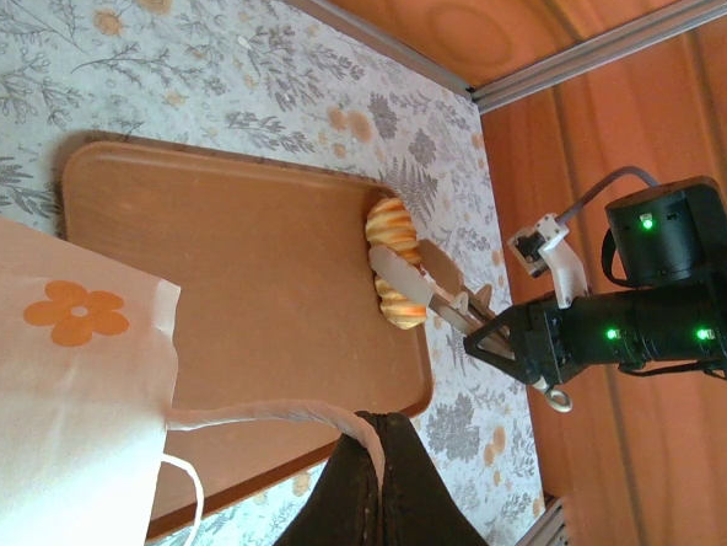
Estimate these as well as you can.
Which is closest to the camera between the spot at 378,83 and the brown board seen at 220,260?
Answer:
That's the brown board seen at 220,260.
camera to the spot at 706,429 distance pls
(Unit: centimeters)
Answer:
Estimated at 68.6 cm.
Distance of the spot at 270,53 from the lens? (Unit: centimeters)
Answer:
48.2 cm or so.
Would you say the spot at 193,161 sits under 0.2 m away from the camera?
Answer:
nope
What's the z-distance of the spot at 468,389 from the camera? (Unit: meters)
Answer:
0.661 m from the camera.
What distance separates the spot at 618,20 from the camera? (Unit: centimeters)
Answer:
Estimated at 71.5 cm.
